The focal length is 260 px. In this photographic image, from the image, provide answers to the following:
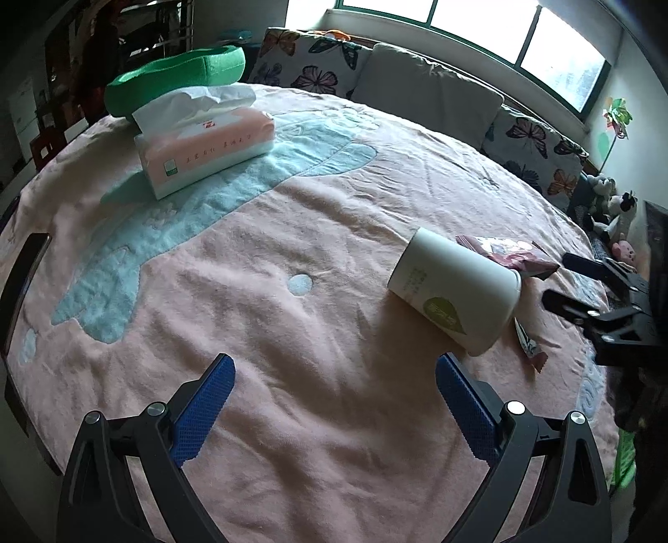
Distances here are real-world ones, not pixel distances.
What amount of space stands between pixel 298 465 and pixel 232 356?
8.1 centimetres

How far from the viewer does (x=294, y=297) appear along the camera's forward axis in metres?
0.19

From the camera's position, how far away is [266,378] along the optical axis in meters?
0.15

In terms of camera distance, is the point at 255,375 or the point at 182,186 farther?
the point at 182,186

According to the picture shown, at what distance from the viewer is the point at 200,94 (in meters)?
0.20

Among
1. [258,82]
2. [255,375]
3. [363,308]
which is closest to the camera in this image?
[255,375]

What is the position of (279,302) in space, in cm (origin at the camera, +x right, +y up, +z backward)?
(-3.8, -1.3, -17.9)

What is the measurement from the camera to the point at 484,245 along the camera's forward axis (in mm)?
233

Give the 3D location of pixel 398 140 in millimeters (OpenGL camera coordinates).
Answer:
(105, 230, -357)

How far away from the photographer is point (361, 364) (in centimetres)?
16.6

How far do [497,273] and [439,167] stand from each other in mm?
256

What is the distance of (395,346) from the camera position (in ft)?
0.58

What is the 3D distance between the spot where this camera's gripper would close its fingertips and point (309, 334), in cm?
4.2

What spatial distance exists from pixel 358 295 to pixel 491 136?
107.4 centimetres

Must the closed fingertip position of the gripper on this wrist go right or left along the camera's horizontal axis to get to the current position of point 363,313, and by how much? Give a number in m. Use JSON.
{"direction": "right", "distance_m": 0.023}

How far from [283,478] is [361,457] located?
0.05 m

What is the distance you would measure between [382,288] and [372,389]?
3.16 inches

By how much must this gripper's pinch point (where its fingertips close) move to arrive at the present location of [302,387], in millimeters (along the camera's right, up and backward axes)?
(-19, -30, -19)

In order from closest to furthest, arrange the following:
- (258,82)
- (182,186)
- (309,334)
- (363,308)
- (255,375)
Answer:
(255,375)
(309,334)
(363,308)
(182,186)
(258,82)

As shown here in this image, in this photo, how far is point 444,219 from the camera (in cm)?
26.5

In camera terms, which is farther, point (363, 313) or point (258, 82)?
point (258, 82)

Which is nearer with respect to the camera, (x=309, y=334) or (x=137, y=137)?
(x=309, y=334)

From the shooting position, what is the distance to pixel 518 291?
0.448ft

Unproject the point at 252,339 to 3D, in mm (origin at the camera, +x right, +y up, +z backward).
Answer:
(-54, -36, -162)

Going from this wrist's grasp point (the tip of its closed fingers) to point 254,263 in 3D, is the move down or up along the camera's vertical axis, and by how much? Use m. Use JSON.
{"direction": "up", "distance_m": 0.051}

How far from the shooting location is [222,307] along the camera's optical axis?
0.561 ft

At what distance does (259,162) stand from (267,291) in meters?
0.18
